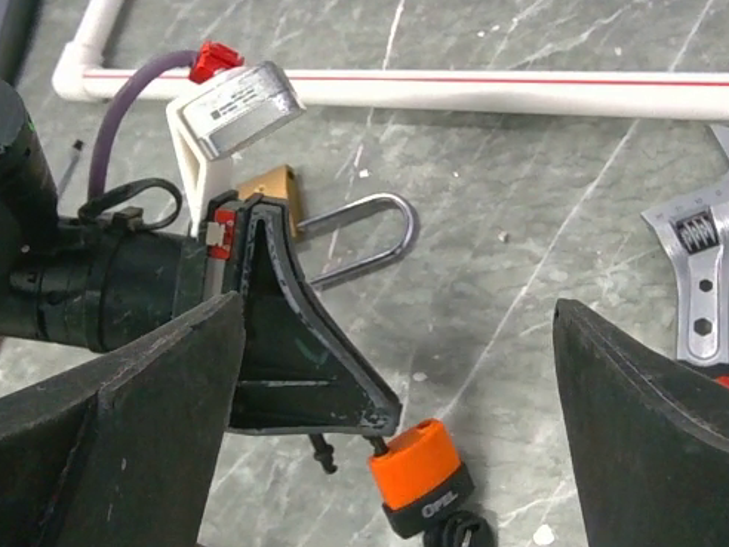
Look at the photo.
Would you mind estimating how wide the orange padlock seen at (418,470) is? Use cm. 4 cm
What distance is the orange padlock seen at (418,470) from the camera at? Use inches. 12 in
